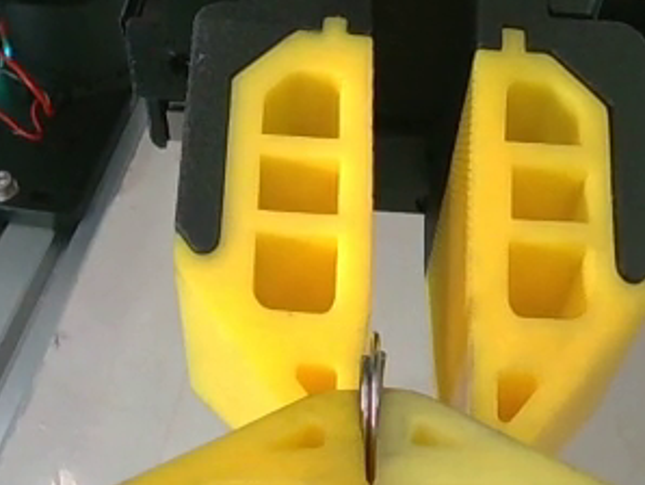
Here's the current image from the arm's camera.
Question: Depth order question: does the point at (600, 191) come after the point at (167, 14) going away from the camera?
Answer: no

Question: the depth at the point at (96, 202)? Answer in inches.
Answer: about 15.2 inches

Question: Give me the direct distance from the point at (572, 161) to the point at (167, 14). Answer in inches.
Answer: about 2.8 inches

Question: please estimate depth for the point at (542, 410)
Answer in inches.
Answer: about 4.1 inches

Question: Work out how far the point at (626, 189) is from the camera's viewpoint. Answer in inches.
Answer: about 4.5 inches

Question: How far off is the point at (572, 161) from whoever took this picture? Answer in inches.
Answer: about 4.5 inches

Question: please estimate depth for the point at (587, 412)
Answer in inches.
Answer: about 4.4 inches

